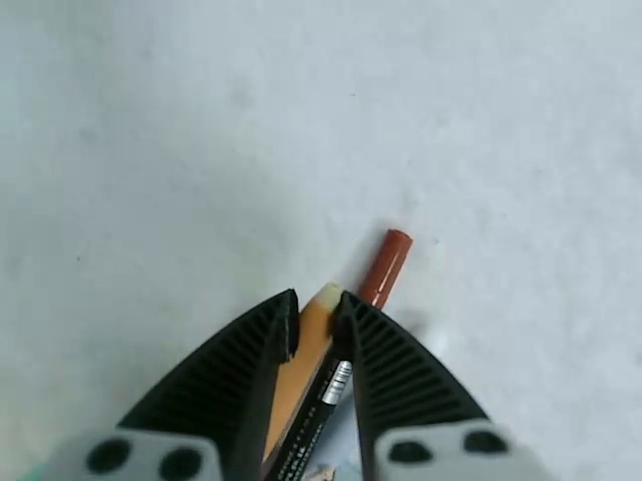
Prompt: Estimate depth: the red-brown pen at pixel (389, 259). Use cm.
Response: 16.8 cm

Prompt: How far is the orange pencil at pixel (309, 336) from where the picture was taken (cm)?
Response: 13.5 cm

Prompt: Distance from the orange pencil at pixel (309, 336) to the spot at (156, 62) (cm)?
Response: 12.0 cm

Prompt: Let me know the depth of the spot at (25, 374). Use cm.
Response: 20.3 cm

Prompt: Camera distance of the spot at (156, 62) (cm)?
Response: 17.3 cm

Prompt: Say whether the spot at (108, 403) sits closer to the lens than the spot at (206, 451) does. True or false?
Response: false

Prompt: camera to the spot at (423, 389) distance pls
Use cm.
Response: 9.4 cm

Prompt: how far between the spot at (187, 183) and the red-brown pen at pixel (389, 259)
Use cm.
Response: 8.5 cm

